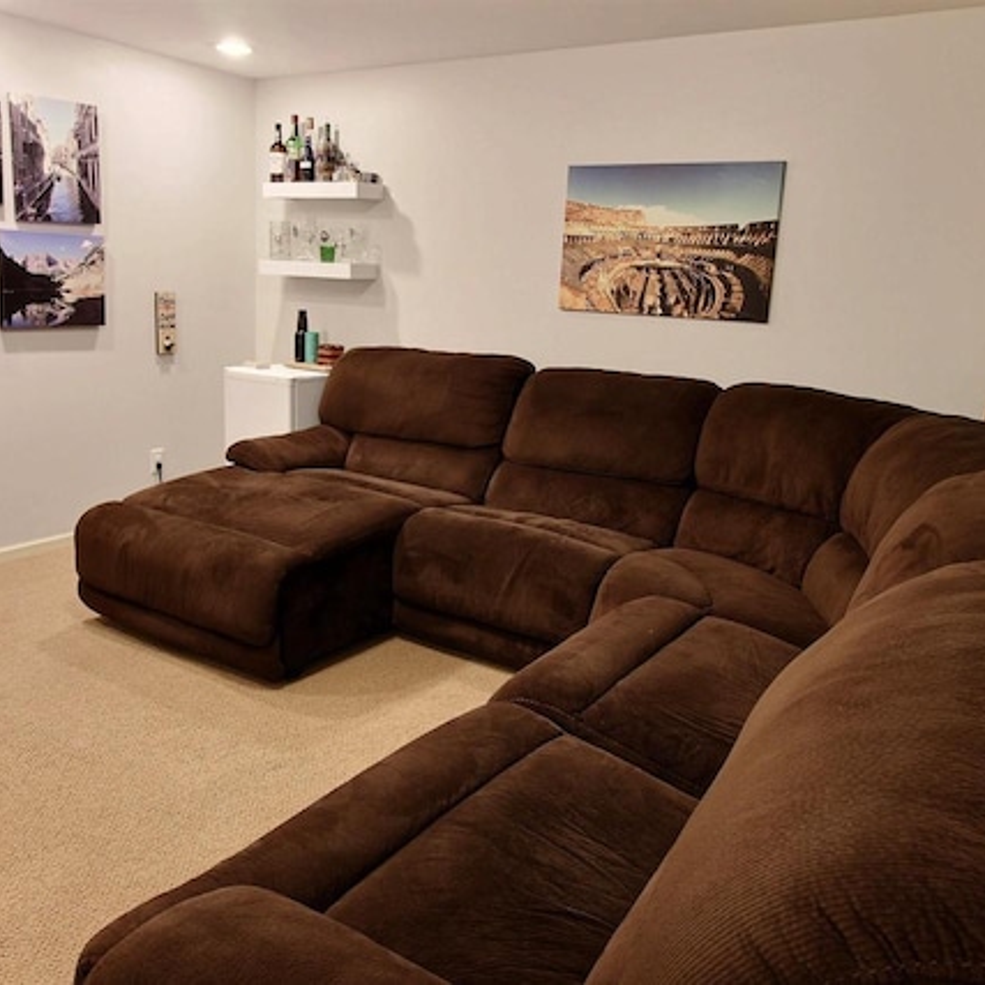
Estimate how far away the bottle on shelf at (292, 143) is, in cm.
498.4
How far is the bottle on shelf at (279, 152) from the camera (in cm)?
504.9
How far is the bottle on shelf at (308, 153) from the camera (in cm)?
495.7
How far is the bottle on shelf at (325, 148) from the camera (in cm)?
494.1
